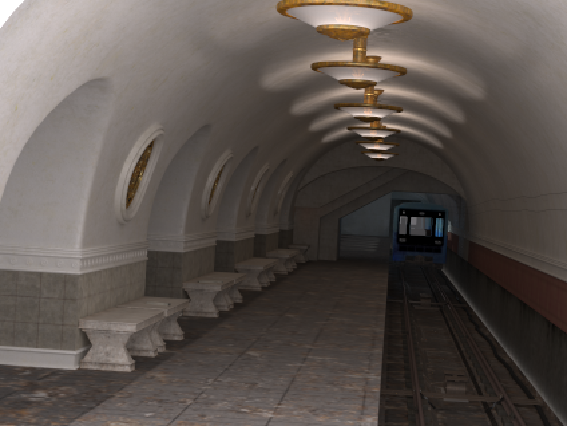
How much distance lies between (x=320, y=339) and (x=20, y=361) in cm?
502

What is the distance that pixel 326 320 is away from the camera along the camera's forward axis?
18723mm

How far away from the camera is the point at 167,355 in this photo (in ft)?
44.7

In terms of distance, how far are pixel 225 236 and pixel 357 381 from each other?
39.0 feet

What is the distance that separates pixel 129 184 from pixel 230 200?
10.4 metres

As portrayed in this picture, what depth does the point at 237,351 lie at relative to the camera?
47.0 ft

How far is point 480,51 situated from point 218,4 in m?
3.85

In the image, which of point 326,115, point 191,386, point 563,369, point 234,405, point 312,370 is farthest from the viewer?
point 326,115

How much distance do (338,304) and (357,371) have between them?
28.4ft

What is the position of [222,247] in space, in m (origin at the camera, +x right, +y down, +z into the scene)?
(-1.24, 0.69, 24.15)

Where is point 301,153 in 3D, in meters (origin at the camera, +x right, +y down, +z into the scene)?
(0.47, -1.53, 30.55)

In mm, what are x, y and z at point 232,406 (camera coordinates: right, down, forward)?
(-456, 1713, 10532)

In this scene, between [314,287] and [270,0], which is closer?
[270,0]

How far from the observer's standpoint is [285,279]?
92.2ft

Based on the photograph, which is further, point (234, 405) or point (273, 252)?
point (273, 252)

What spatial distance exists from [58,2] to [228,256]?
16.1m

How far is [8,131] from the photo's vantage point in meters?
9.09

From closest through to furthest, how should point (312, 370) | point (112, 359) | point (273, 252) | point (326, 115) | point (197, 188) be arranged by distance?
point (112, 359), point (312, 370), point (197, 188), point (326, 115), point (273, 252)

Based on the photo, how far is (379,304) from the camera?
22.4 metres

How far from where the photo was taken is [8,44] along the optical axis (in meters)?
8.10

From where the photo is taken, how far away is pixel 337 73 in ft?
39.9

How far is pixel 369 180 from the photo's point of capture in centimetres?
3729
